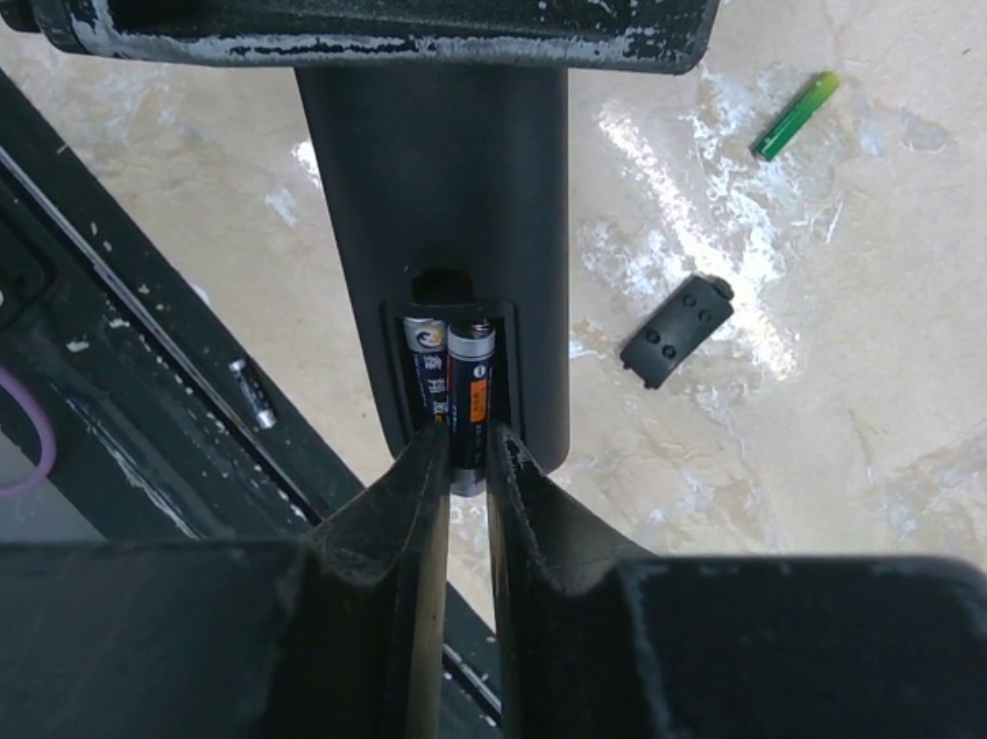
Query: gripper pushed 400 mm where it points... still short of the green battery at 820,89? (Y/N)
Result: N
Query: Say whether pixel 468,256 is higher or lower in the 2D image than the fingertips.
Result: Higher.
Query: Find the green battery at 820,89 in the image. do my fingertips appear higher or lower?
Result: Lower.
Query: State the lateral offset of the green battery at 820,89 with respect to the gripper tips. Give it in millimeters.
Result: 154 mm right.
